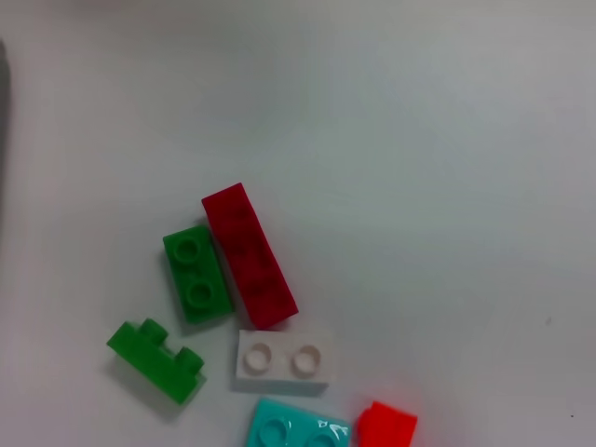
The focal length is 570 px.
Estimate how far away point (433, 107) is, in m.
0.205
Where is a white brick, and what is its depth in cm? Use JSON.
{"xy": [280, 359], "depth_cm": 17.9}
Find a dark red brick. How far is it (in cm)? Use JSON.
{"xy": [249, 256], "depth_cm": 18.8}
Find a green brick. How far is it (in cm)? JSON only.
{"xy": [196, 274], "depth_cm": 18.5}
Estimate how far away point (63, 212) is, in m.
0.201
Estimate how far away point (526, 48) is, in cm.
20.8
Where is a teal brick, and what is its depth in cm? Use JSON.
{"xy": [298, 429], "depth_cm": 17.7}
